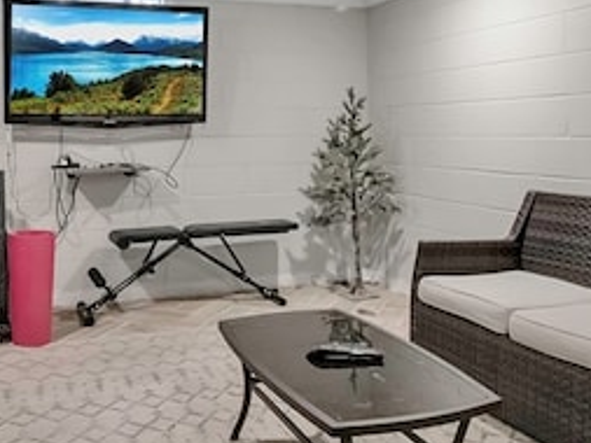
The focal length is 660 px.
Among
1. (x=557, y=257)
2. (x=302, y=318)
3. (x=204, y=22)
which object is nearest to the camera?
(x=302, y=318)

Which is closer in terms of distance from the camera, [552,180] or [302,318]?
[302,318]

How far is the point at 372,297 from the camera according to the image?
5.13 metres

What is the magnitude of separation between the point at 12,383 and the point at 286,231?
229 cm

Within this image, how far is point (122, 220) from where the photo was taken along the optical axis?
487cm

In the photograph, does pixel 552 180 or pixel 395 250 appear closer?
pixel 552 180

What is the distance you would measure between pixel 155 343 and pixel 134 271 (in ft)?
3.36

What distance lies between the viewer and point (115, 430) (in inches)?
112

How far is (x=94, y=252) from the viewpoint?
4.78 meters

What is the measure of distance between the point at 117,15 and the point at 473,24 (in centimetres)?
242

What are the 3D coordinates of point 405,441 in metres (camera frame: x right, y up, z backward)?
(0.42, -0.86, -2.78)

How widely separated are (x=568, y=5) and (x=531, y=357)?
6.48ft

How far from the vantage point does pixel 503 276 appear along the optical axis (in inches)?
136

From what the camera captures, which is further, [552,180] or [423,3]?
[423,3]

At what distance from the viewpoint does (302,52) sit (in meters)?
5.35

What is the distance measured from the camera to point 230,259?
5.21 meters

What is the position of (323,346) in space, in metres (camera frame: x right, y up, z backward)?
(0.09, -0.43, -2.43)

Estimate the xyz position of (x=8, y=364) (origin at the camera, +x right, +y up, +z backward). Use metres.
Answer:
(-1.57, -0.77, -3.56)

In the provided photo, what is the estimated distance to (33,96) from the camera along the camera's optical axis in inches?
173

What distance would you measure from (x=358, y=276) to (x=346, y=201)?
581mm

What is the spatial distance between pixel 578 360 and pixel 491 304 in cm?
46

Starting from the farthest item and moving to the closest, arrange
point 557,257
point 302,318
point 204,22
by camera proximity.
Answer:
point 204,22
point 557,257
point 302,318

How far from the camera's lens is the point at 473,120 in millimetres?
4389
